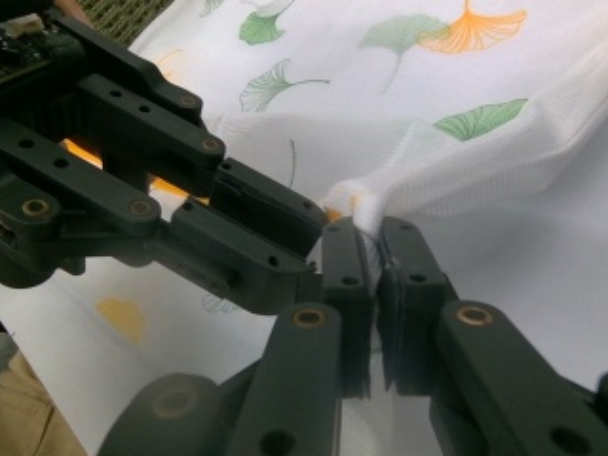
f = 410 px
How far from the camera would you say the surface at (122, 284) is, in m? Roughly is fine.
0.25
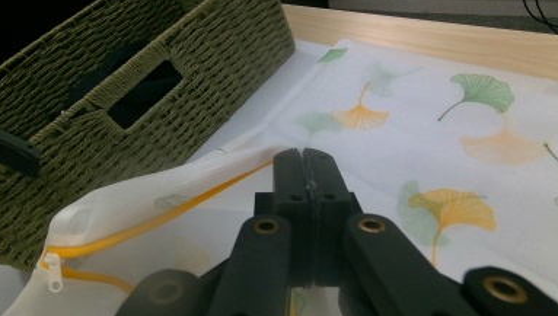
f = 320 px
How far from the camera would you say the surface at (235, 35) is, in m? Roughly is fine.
0.34
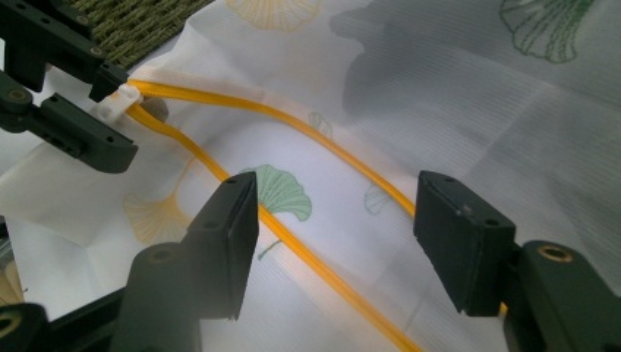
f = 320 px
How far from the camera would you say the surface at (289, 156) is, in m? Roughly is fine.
0.18
